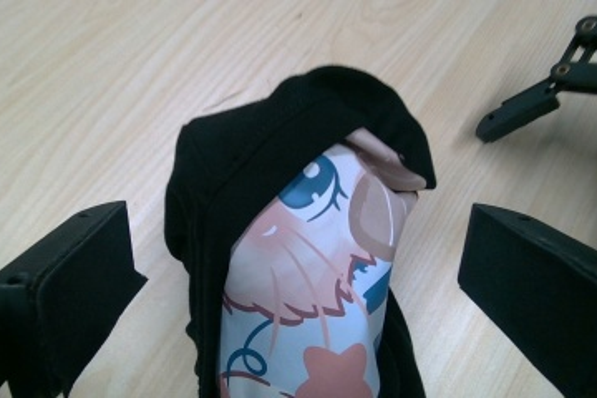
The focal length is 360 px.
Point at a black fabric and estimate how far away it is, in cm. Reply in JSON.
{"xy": [244, 148], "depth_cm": 12.3}
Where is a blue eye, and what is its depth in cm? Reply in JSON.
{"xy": [314, 189], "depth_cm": 11.5}
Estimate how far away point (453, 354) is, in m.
0.18
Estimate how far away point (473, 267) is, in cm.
9.0
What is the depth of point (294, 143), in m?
0.12
